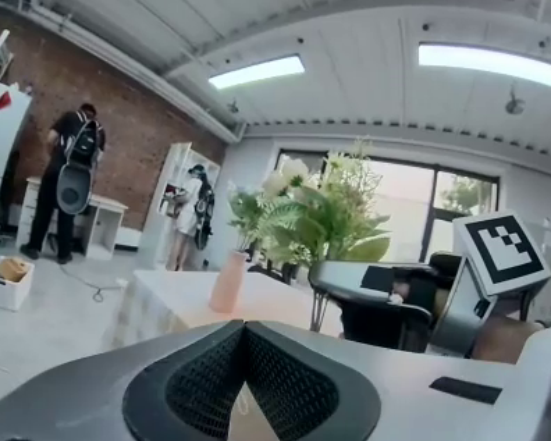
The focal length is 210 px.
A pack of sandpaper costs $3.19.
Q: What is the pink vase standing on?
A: The pink vase is standing on a white table.
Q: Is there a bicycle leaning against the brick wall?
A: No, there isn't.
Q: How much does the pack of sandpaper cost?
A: $3.19
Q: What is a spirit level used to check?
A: A spirit level is used to check whether a surface is perfectly horizontal or vertical.
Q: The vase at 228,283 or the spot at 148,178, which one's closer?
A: the vase at 228,283
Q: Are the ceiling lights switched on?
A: Yes, the ceiling lights are glowing brightly.
